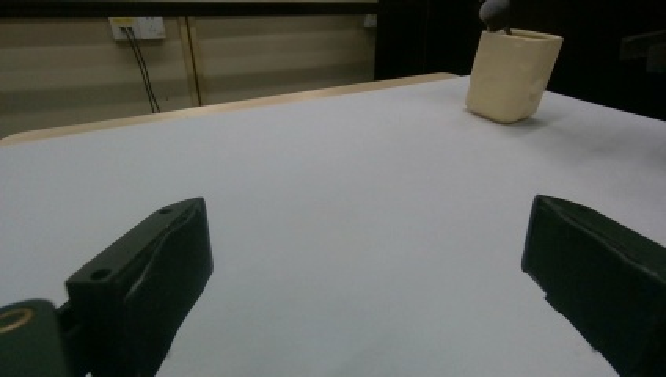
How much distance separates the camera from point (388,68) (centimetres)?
149.0 cm
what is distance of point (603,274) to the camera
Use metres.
0.068 m
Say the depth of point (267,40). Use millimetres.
1515 mm
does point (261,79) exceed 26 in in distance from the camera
yes
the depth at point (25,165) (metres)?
0.306 m
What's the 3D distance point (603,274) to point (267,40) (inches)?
64.4 in
